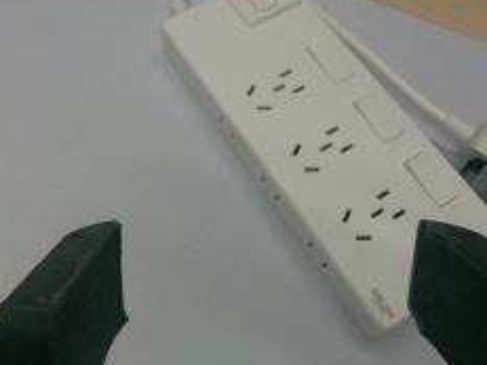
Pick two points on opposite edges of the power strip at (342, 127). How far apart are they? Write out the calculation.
Actual span ≈ 8.8 cm
Edge pixels: (261, 187), (387, 95)
Span in pixels = sqrt((387 - 261)^2 + (187 - 95)^2) = 156 px
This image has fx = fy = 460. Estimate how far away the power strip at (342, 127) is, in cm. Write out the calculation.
Depth = focal length * actual span / span in pixels = 460 * 8.8 / 156 = 25.9 cm
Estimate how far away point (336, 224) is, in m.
0.228
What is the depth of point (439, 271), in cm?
9.0
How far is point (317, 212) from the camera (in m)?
0.230
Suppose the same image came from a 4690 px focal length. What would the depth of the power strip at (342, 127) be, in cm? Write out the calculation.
Depth = focal length * actual span / span in pixels = 4690 * 8.8 / 156 = 264.6 cm
